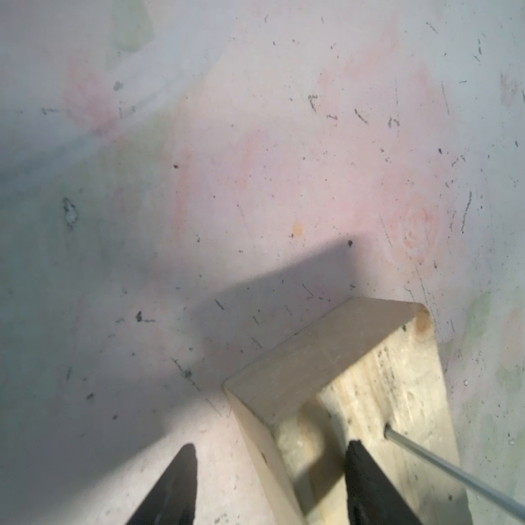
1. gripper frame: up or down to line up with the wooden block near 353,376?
You'd move up.
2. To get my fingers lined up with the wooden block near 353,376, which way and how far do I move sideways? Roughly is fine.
Best guess: 3 cm right.
